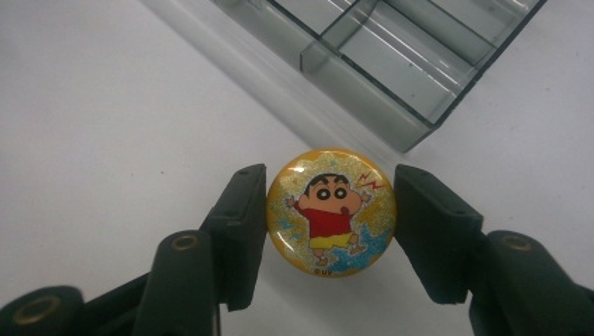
[INFO] width (the round yellow glittery badge at column 331, row 203): 0.036 m
